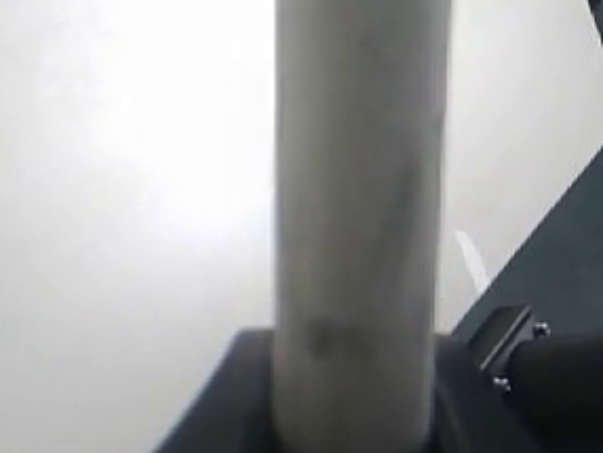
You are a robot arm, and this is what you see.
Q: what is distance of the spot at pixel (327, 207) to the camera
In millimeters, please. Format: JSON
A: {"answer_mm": 79}
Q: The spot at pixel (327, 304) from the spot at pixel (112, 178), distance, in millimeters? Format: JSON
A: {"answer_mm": 327}
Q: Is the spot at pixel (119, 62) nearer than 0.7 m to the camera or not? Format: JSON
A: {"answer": true}
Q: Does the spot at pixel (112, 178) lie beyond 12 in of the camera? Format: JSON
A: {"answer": true}
